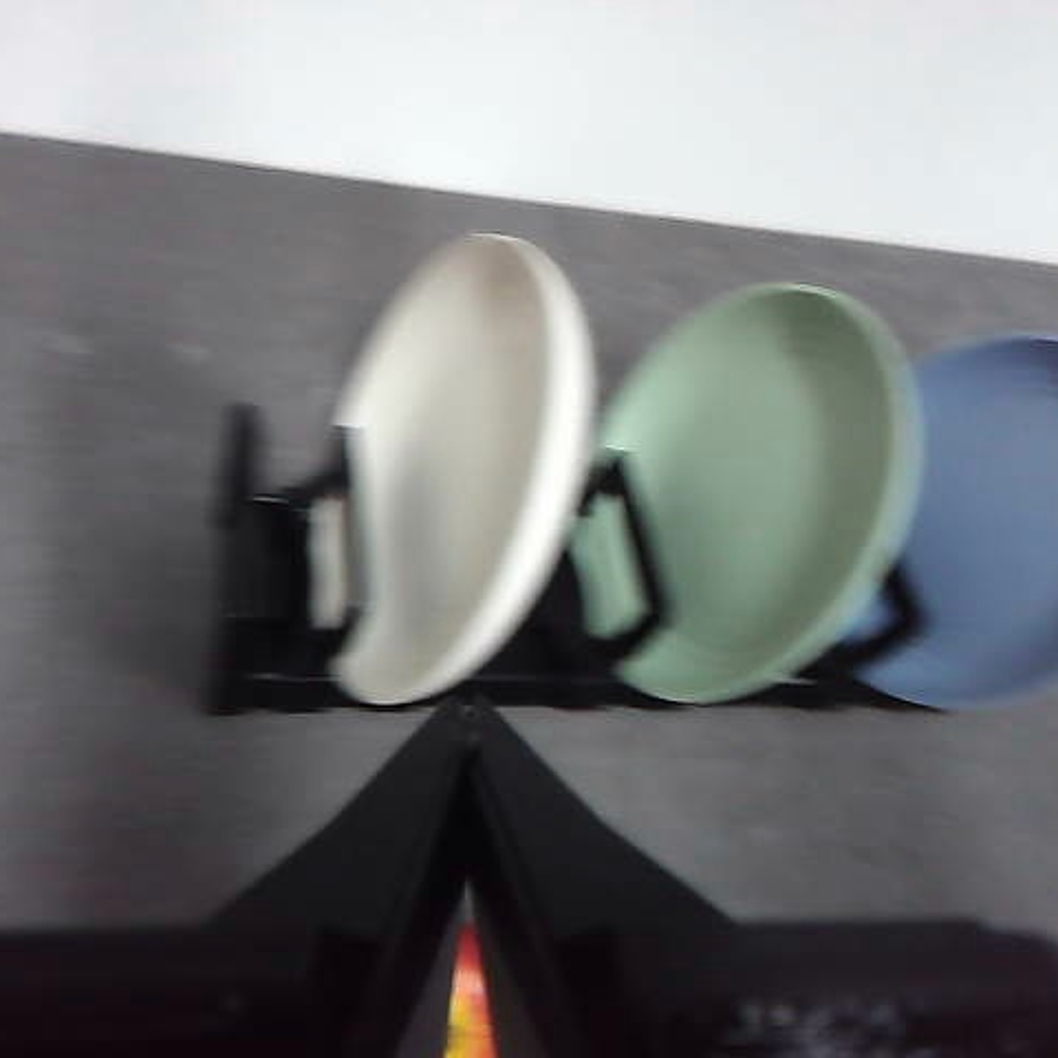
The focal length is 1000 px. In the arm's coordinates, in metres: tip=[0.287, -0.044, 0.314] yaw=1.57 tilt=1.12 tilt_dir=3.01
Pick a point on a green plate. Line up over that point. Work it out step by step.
Green plate: at (763, 424)
Where the gripper would land: below the image
Gap right in the image: about 0.188 m
Gap up in the image: about 0.299 m
Image right, in the arm's axes = (cos(yaw), sin(yaw)) = (cos(1.57), sin(1.57)) = (0.001, 1.000)
Image up, in the arm's axes = (-sin(yaw), cos(yaw)) = (-1.000, 0.001)
Move = gap right * image right + gap up * image up = 0.188 * (0.001, 1.000) + 0.299 * (-1.000, 0.001) = (-0.299, 0.188) m
Target = tip + move = (0.287, -0.044) + (-0.299, 0.188) = (-0.012, 0.144) m
Length of the move = sqrt((-0.299)^2 + 0.188^2) = 0.353 m
Lined up to begin with (within 0.02 m)? 0.353 >= 0.02, so no
